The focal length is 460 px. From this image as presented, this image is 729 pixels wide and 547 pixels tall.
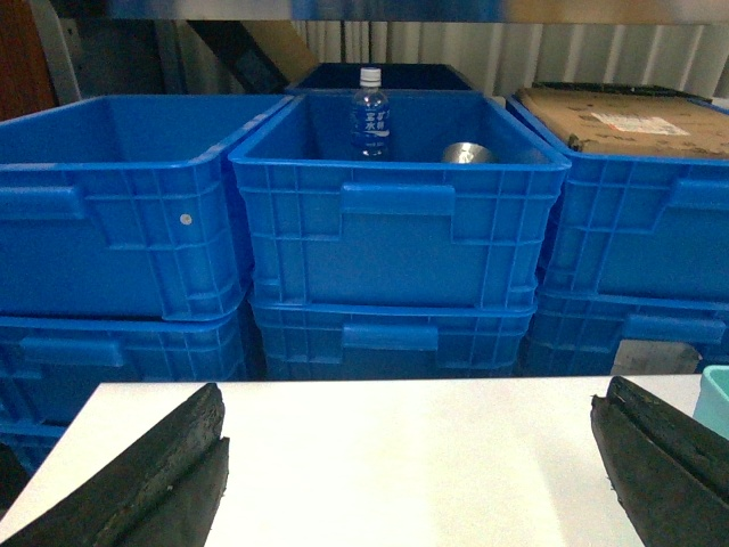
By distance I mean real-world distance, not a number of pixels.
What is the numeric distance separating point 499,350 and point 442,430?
0.142 metres

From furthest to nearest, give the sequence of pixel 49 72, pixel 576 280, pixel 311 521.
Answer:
pixel 49 72 → pixel 576 280 → pixel 311 521

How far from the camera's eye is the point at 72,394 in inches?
20.49

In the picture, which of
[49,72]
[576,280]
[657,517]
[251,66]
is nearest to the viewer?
[657,517]

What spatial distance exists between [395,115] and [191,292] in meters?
0.490

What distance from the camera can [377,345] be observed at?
1.640ft

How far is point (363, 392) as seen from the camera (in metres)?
0.458

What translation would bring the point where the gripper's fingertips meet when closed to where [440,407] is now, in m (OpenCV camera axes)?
(0.053, 0.094, 0.341)

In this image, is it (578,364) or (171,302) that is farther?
(578,364)

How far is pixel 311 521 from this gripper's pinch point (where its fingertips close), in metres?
0.293

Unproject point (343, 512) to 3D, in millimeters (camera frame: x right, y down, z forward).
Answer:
(-24, 172, 349)

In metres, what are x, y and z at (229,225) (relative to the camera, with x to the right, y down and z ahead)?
(-0.142, -0.059, 0.451)

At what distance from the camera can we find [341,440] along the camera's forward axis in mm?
408

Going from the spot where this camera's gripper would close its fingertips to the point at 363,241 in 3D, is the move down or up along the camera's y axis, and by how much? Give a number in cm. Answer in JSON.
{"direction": "up", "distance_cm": 6.6}

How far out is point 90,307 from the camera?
1.523 feet

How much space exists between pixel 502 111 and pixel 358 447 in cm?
50.9

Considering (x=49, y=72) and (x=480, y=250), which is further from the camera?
(x=49, y=72)

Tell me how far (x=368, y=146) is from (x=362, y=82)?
3.65 inches

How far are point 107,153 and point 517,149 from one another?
1.998 ft

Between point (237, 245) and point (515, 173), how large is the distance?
0.281 meters

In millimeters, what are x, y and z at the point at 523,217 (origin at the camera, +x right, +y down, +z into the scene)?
(139, -64, 436)

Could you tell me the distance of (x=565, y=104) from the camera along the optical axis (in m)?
0.705

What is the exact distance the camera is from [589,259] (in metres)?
0.503

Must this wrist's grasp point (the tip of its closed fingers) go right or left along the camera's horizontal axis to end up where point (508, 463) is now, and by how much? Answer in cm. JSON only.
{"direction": "right", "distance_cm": 10.3}

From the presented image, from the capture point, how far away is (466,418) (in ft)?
1.408

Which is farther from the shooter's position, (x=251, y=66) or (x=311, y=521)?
(x=251, y=66)

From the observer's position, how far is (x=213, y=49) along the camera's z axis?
113.2 centimetres
